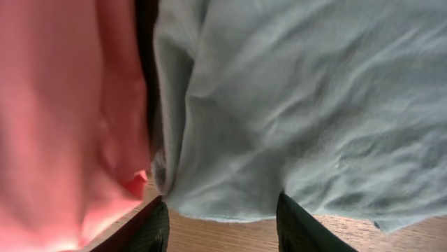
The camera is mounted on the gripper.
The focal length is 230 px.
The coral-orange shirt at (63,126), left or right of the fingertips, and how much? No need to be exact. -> It comes to 5 centimetres left.
